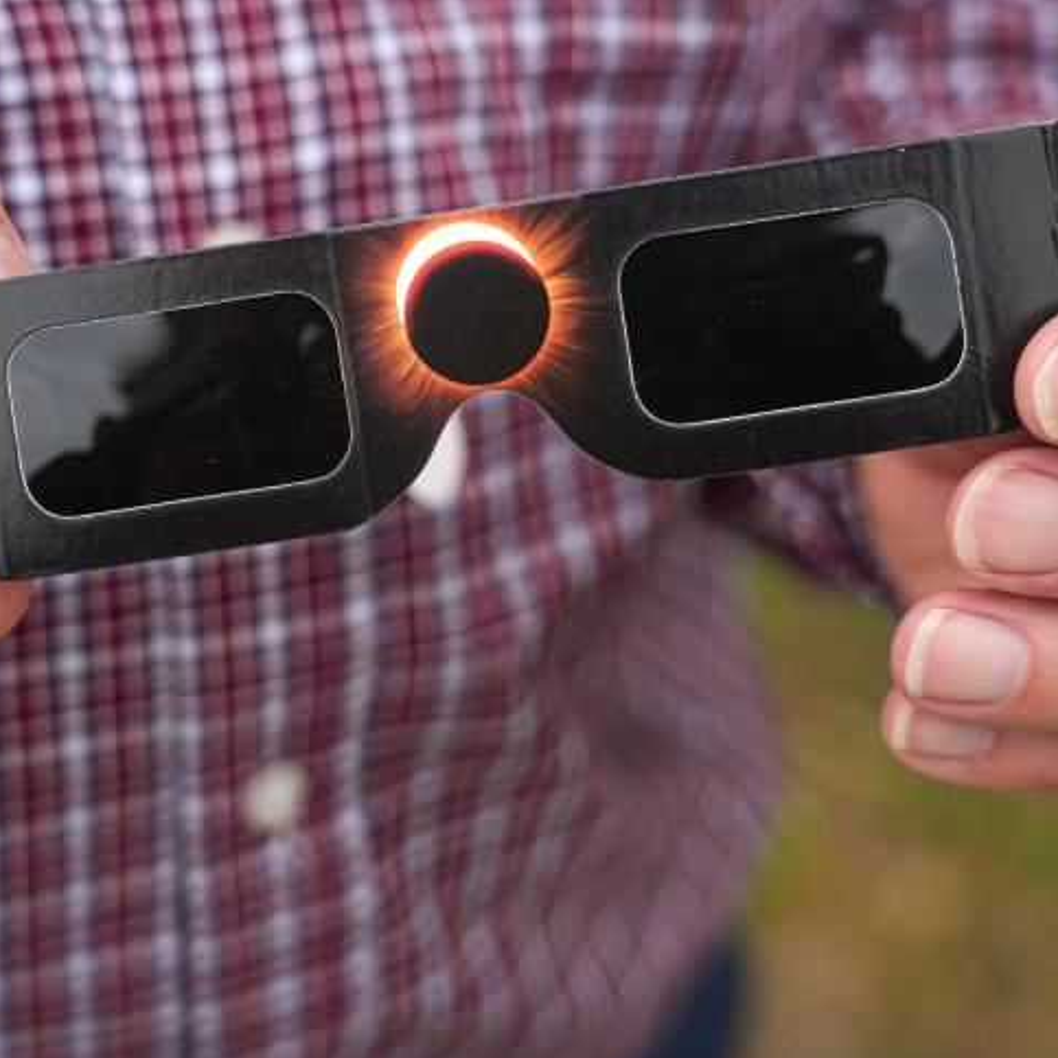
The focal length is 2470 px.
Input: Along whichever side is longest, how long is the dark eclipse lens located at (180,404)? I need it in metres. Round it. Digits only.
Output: 0.04
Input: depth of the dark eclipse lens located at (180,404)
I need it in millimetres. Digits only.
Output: 293
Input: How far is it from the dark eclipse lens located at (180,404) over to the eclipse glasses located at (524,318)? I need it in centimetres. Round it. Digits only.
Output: 4
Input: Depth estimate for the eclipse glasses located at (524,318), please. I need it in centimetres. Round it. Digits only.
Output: 30
